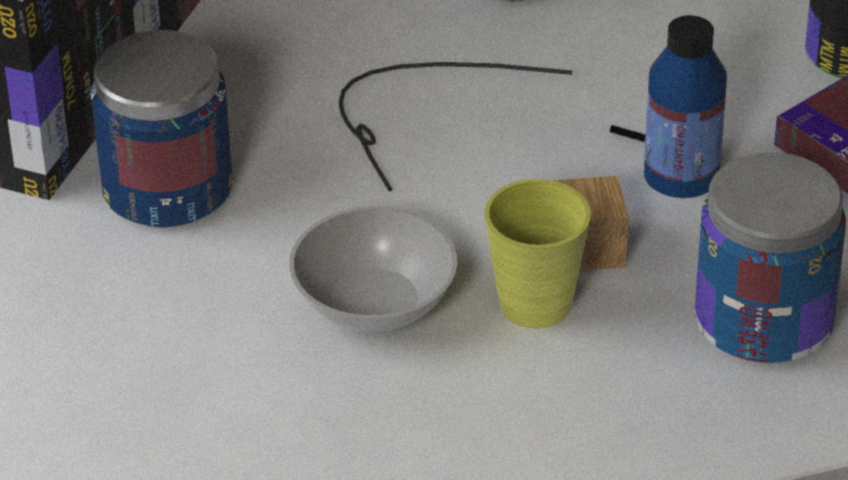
In camera coordinates, the bottle at (685,111) has a depth of 181 cm.
The bowl at (373,267) lies at roughly 180 cm from the camera.
Relative to the camera, the surface at (705,188) sits at a depth of 186 cm.
